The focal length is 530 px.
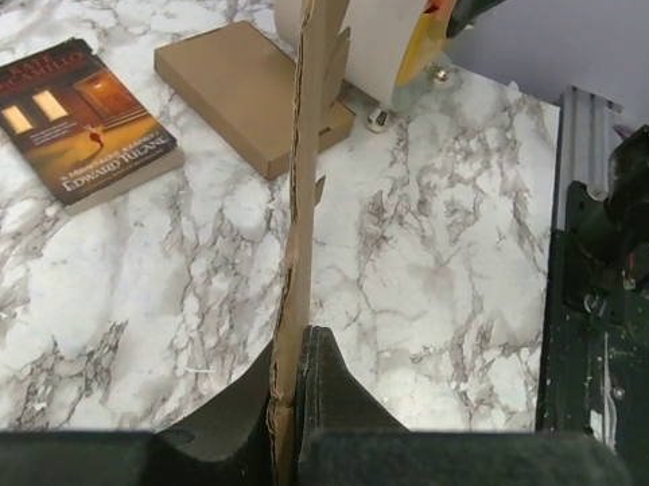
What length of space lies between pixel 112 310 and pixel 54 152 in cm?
17.7

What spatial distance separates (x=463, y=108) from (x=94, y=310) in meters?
0.534

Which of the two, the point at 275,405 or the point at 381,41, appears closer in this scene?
the point at 275,405

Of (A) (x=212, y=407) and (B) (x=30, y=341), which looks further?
(B) (x=30, y=341)

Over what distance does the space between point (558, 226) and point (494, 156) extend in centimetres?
12.1

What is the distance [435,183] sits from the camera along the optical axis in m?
0.631

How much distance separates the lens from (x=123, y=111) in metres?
0.556

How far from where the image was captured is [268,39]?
26.07 inches

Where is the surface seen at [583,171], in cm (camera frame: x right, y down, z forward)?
(34.7, -9.5, 70.6)

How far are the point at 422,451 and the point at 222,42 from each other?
66.9 centimetres

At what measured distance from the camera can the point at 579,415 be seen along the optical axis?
0.494 m

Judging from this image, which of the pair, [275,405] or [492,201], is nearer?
[275,405]

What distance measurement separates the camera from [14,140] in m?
0.515

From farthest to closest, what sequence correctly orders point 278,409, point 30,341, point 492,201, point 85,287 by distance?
1. point 492,201
2. point 85,287
3. point 30,341
4. point 278,409

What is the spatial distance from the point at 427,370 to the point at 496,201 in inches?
9.96

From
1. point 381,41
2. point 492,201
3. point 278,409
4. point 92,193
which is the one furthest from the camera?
point 492,201

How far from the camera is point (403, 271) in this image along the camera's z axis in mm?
545

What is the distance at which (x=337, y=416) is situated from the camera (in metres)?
0.082

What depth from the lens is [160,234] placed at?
50.5 cm

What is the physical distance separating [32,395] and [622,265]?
23.78 inches

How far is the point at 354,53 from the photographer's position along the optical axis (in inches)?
22.75

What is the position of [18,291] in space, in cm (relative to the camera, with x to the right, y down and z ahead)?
(-25.8, 4.1, 44.2)

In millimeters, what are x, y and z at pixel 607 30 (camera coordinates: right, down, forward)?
(390, -292, 734)
